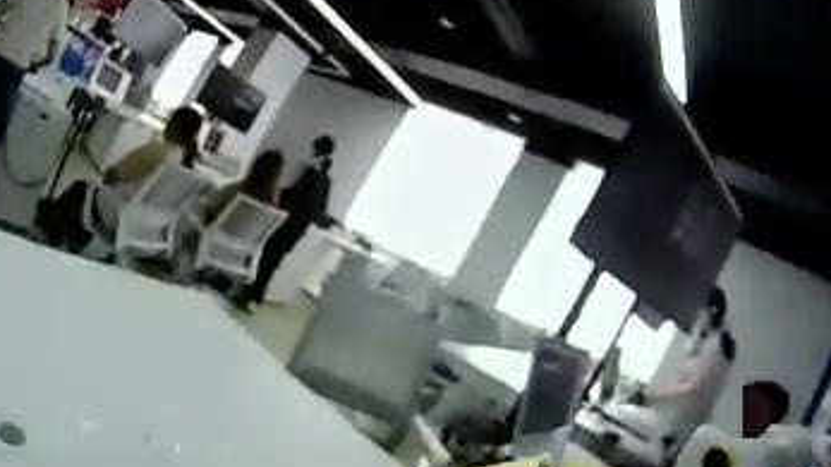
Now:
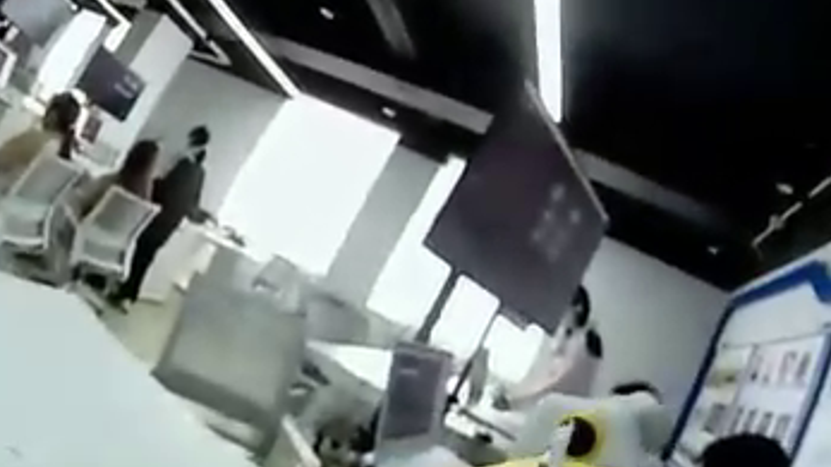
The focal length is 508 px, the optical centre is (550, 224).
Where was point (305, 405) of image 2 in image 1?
[434, 403]
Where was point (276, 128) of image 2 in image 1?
[400, 136]
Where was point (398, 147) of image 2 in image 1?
[525, 152]
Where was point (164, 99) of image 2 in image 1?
[285, 111]
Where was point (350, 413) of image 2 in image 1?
[481, 410]
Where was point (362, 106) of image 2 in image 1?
[487, 113]
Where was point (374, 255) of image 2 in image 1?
[503, 258]
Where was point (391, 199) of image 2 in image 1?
[518, 204]
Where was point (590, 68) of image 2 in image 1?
[710, 66]
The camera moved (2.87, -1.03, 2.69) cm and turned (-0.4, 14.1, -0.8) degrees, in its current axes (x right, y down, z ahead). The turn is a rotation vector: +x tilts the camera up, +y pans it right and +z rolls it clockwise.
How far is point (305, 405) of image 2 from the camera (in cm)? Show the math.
Same point in image 1: (434, 403)
Lens distortion: too large to triangulate
Depth by eye ≈ 204.1 cm
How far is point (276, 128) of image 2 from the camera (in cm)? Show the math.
Same point in image 1: (400, 136)
Lens distortion: too large to triangulate
Depth by eye ≈ 517.5 cm
